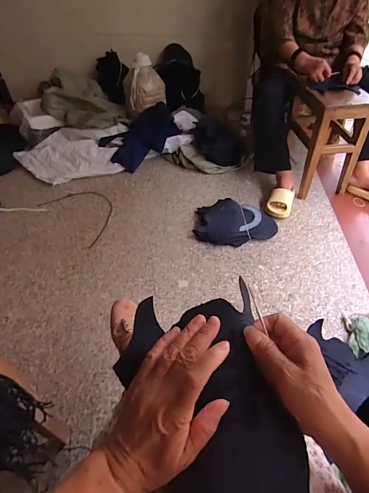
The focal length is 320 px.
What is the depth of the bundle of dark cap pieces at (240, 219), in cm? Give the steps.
Edge pixels: (196, 218), (278, 228)
Physical size ≈ 32.1 cm
Size in pixels = √((278 - 196)² + (228 - 218)²) = 83 px
Distance from the camera = focal length · physical size / size in pixels = 320 · 32.1 / 83 = 123.8 cm
